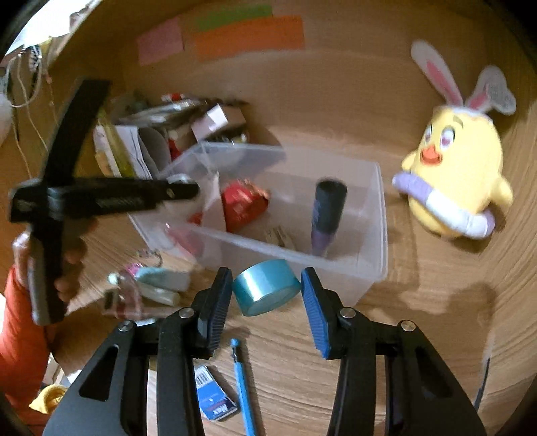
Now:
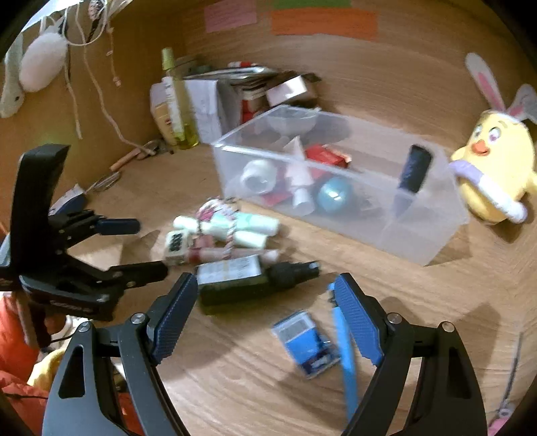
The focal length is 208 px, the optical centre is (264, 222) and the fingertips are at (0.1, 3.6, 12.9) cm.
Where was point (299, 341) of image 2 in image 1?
[202, 391]
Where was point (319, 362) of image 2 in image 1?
[220, 409]
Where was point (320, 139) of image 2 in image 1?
[249, 168]
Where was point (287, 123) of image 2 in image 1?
[211, 160]
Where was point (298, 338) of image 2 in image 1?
[201, 388]
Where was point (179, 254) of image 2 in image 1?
[110, 312]
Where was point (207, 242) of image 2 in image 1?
[133, 299]
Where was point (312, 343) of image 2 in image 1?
[214, 392]
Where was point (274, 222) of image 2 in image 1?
[185, 278]
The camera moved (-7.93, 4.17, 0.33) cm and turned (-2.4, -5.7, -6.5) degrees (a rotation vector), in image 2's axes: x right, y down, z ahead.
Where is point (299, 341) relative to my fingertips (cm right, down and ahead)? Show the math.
Match in image 1: (202, 391)
Lens distortion: too large to triangulate
Depth by eye ≈ 13.1 cm
Right of the camera ≈ 2.5 cm
Down from the camera ≈ 8.6 cm
From the fingertips = (right, down, depth) − fingertips = (2.5, 8.6, 13.1) − (0.1, 3.6, 12.9) = (2.4, 5.0, 0.2) cm
Would closing now pinch that exact spot? no
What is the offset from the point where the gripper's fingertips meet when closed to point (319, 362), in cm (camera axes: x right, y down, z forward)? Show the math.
Match in image 1: (220, 409)
Lens distortion: too large to triangulate
Depth by eye ≈ 11.8 cm
Right of the camera ≈ 3.8 cm
Down from the camera ≈ 9.8 cm
From the fingertips = (right, down, depth) − fingertips = (3.8, 9.8, 11.8) − (0.1, 3.6, 12.9) = (3.7, 6.2, -1.1) cm
Would closing now pinch that exact spot? no
